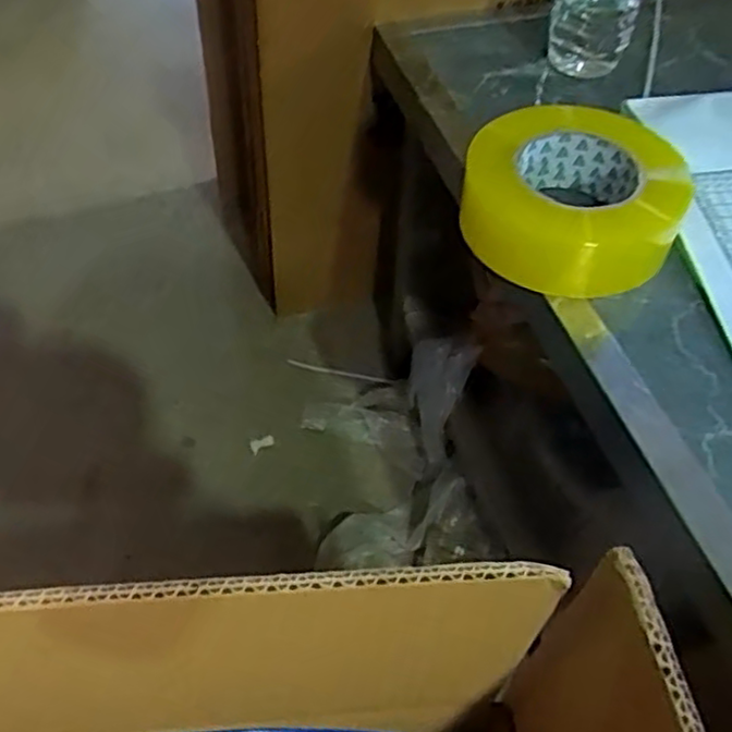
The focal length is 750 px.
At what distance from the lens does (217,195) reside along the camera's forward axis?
1.19m

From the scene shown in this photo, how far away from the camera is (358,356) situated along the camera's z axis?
1078 millimetres

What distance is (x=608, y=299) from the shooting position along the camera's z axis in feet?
1.55

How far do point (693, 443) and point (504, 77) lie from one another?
354mm

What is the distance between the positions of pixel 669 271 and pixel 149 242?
33.57 inches

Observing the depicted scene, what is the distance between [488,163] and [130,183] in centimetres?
96.9

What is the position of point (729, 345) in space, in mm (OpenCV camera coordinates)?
(216, -12, 447)

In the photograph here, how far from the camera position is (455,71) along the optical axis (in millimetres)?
662

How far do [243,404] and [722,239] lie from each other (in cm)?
62.9

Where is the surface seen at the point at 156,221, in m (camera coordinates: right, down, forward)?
(-0.328, -0.226, 1.177)

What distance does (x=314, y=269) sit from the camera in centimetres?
105.4

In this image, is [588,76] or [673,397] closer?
[673,397]

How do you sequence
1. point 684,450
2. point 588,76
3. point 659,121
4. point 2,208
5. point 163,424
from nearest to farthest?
point 684,450 → point 659,121 → point 588,76 → point 163,424 → point 2,208

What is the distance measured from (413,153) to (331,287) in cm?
30.9

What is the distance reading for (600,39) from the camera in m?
0.60

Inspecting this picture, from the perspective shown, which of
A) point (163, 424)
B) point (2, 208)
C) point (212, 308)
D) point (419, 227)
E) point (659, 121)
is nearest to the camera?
point (659, 121)

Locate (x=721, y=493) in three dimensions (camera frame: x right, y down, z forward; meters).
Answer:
(0.182, 0.065, 0.384)

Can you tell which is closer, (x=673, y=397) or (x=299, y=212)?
(x=673, y=397)

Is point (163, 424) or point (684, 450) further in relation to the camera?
point (163, 424)

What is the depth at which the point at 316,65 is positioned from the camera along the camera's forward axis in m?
0.81

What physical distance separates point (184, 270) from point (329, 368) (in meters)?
0.28

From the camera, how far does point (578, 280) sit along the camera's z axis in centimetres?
47.3

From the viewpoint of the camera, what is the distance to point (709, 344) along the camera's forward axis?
0.45 meters
